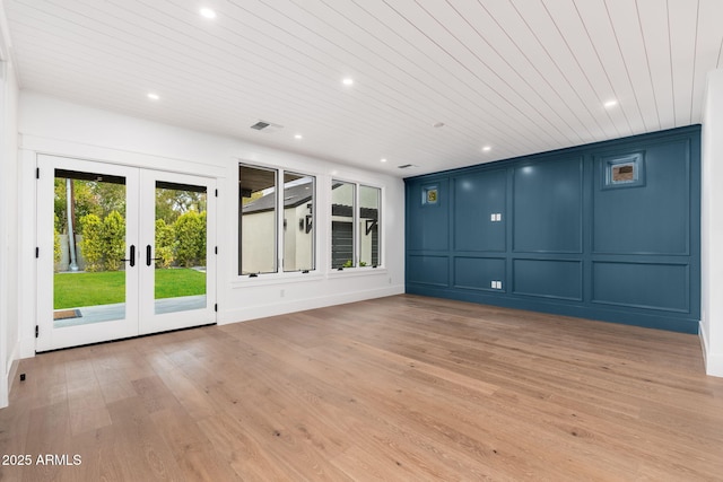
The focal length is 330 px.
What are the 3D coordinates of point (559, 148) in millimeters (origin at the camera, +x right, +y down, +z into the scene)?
(3262, -1524, 5453)

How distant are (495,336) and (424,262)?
3.42m

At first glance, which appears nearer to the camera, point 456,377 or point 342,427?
point 342,427

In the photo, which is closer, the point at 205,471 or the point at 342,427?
the point at 205,471

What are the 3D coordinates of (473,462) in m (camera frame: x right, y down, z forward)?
(0.60, 1.19, 1.78)

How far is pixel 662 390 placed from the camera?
2.64 meters

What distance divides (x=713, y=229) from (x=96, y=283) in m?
6.31

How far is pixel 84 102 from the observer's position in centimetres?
362

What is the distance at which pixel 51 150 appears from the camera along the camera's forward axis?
11.5ft

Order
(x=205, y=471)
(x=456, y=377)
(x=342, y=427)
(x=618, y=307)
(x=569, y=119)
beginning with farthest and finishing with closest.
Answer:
(x=618, y=307) > (x=569, y=119) > (x=456, y=377) > (x=342, y=427) > (x=205, y=471)

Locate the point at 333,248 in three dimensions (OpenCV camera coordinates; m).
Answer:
(-0.54, 0.16, 6.51)

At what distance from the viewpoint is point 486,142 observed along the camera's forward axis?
5.08 meters

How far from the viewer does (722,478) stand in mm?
1658

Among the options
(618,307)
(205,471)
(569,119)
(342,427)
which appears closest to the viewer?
(205,471)

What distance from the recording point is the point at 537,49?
2639 millimetres

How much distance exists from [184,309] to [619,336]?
5673mm

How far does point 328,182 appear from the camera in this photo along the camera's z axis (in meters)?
6.16

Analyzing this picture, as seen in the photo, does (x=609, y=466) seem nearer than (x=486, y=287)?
Yes

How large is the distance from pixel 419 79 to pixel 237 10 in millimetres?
1664

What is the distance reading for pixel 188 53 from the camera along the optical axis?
106 inches

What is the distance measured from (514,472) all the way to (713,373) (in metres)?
2.63

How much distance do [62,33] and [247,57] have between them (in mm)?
1285

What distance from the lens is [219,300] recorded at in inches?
188
